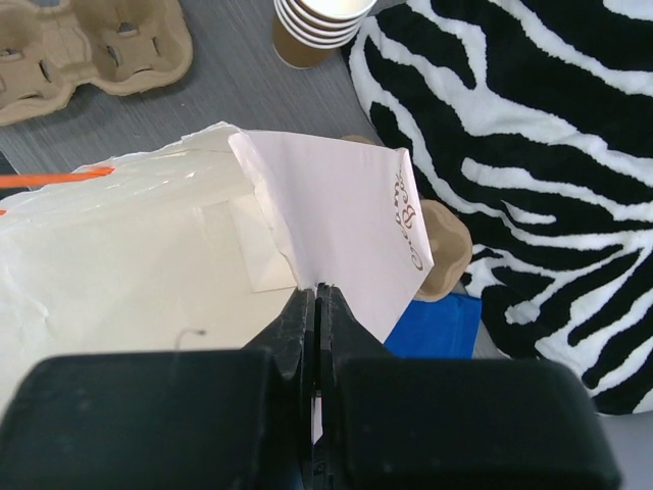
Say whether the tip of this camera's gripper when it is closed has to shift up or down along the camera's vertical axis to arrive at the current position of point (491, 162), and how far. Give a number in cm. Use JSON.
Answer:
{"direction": "up", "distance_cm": 10.4}

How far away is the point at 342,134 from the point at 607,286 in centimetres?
33.8

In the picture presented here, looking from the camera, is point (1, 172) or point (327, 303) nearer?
point (327, 303)

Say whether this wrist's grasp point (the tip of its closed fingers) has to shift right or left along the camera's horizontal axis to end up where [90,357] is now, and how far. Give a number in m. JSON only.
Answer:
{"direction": "left", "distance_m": 0.018}

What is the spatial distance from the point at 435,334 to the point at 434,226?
0.479 feet

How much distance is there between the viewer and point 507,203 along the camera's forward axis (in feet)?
1.444

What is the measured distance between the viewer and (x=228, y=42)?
439mm

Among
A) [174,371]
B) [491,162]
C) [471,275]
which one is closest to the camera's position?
[174,371]

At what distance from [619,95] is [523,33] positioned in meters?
0.103

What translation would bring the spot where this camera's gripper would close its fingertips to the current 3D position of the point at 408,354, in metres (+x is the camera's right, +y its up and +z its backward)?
(0.106, -0.122, -0.359)

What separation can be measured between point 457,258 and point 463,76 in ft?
0.656

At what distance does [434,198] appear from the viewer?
506 mm

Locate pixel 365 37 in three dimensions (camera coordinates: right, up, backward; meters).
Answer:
(0.044, 0.243, -0.466)

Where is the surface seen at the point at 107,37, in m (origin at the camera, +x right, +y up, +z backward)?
(-0.224, 0.211, -0.402)

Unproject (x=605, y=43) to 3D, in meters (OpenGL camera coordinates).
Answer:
(0.243, 0.176, -0.346)

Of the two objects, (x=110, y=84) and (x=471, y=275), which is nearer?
(x=110, y=84)

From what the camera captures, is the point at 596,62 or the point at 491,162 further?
the point at 491,162

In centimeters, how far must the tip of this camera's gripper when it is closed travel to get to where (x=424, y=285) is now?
33.7

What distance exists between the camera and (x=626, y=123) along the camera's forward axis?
361mm

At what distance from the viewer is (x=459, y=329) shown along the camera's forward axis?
529mm

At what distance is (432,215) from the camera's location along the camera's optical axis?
0.462 m

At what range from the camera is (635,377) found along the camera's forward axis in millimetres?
470

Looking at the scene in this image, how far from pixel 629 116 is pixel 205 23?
43.1cm

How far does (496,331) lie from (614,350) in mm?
138

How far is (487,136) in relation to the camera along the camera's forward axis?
41.7 centimetres

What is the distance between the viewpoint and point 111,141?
16.12 inches

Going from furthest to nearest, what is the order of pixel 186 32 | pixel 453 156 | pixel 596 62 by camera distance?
pixel 453 156
pixel 186 32
pixel 596 62
